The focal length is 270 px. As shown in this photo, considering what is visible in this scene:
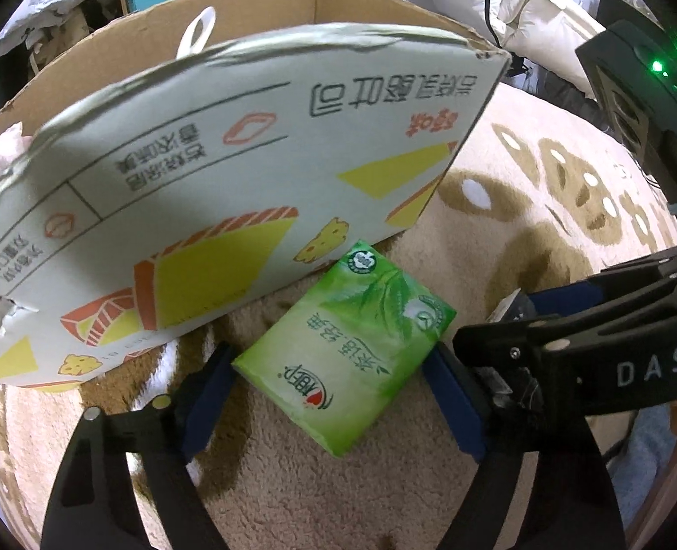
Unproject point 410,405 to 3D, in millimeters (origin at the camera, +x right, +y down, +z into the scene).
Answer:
(33, 60, 113)

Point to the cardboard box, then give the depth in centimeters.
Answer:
(229, 194), 5.7 centimeters

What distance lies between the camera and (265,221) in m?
0.075

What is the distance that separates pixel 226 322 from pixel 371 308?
70 millimetres

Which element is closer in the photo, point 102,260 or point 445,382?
point 102,260

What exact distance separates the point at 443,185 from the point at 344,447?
16.7 cm

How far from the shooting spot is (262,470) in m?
0.096

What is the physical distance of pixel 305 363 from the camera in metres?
0.091

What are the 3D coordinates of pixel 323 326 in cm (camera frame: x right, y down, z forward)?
(-0.5, 1.9, 9.7)

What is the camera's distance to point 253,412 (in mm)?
107

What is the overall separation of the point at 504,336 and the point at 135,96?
4.69 inches

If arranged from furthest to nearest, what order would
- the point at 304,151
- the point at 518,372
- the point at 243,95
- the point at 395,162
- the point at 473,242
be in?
the point at 473,242 > the point at 518,372 > the point at 395,162 > the point at 304,151 > the point at 243,95

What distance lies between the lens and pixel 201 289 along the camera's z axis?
0.087 meters

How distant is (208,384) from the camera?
8.0 cm

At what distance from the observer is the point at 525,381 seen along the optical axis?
0.335ft

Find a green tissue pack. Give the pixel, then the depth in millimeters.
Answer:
(348, 354), 92 millimeters

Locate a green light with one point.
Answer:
[657,66]

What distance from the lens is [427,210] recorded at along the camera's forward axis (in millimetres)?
161

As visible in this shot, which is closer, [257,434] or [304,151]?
[304,151]

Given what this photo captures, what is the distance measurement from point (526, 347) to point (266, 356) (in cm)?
9.0
